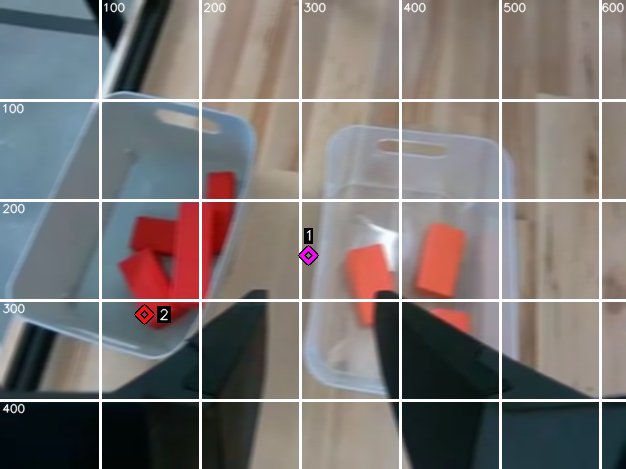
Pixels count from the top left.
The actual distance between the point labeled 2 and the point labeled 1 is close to 5.8 inches.
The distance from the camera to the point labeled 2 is 13.1 inches.
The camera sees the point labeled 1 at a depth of 15.0 inches.
